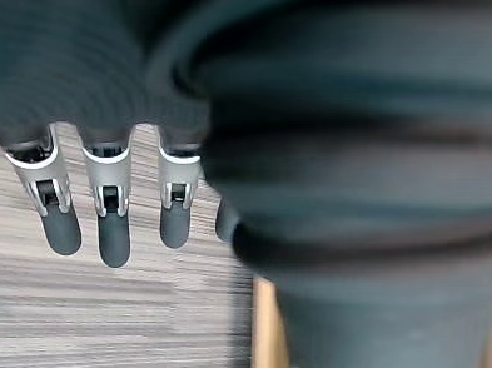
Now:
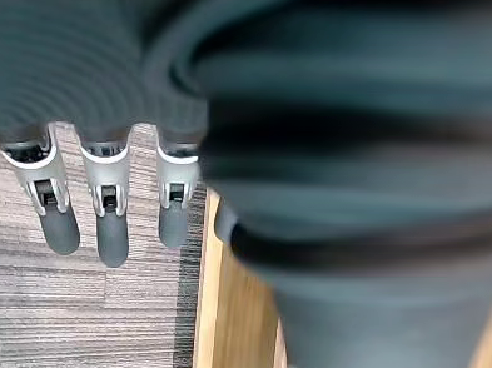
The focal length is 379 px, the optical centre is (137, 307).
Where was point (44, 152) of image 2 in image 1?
on the gripper
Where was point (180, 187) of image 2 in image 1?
on the gripper
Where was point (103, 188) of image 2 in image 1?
on the gripper
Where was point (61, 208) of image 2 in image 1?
on the gripper
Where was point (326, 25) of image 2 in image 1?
on the gripper
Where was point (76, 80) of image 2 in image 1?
on the gripper
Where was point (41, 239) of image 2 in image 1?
[123, 275]
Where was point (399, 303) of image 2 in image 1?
on the gripper
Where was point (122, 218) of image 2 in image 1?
on the gripper
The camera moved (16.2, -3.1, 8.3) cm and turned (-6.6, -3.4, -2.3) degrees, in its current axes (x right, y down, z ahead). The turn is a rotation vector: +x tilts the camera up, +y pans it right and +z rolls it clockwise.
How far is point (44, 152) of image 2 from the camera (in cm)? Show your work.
Match in image 1: it moves with the camera, so can't triangulate
Depth ≈ 11.6 cm
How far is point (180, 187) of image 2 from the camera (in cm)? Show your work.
Match in image 1: it moves with the camera, so can't triangulate
Depth ≈ 14.2 cm
